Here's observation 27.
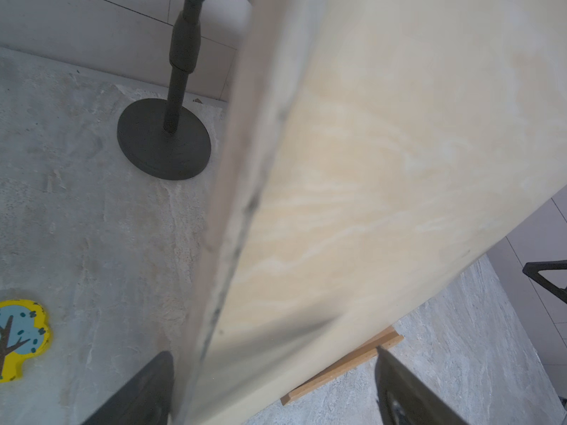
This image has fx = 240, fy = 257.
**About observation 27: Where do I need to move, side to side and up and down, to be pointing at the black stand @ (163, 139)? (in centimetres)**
left by 14.3, then up by 4.0

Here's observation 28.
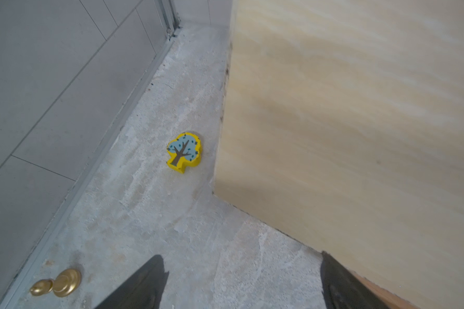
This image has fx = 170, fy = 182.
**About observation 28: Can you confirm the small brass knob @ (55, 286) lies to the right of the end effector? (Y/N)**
N

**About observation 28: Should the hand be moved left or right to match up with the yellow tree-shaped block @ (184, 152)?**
left

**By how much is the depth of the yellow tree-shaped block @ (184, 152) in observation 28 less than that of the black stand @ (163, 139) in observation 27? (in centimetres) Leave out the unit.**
5.6

